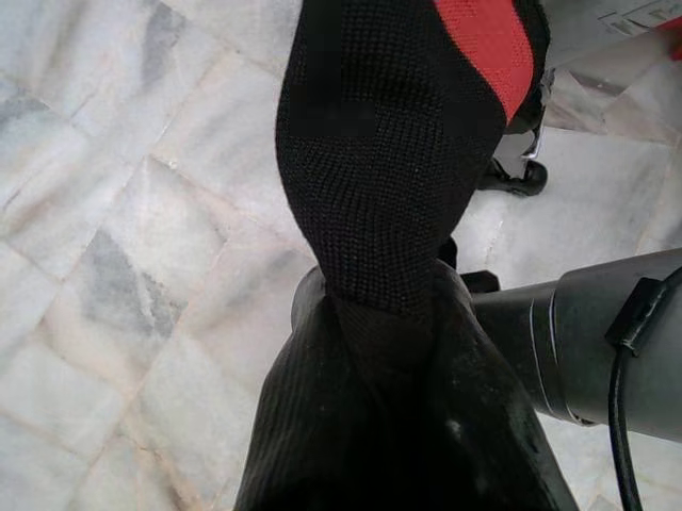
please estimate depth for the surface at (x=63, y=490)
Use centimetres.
79.3 cm

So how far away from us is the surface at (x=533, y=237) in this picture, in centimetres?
73.8 cm

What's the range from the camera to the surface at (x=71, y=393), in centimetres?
80.8 cm

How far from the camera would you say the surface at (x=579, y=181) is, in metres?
0.742 m

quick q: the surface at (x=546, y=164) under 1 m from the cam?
Yes

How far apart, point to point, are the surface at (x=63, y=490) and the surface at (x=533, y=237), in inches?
37.9 in

